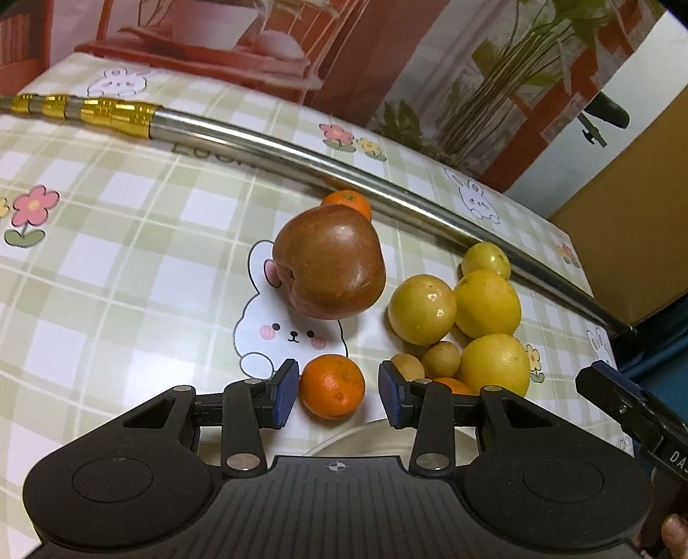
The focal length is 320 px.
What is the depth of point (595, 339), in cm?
38.1
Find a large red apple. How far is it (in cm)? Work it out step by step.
Location: (330, 268)
Opposite edges: (311, 208), (349, 317)
Span in pixels = √((349 - 311)² + (317 - 208)²) = 115 px
Real span ≈ 6.4 cm
Distance = focal length × real span / span in pixels = 320 × 6.4 / 115 = 17.8 cm
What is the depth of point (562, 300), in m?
0.37
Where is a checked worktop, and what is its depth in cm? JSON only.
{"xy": [108, 258], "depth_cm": 15.9}
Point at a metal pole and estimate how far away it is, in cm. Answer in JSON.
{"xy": [387, 198], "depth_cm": 26.3}
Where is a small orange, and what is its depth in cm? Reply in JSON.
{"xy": [332, 386], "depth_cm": 15.9}
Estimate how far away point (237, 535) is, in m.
0.04
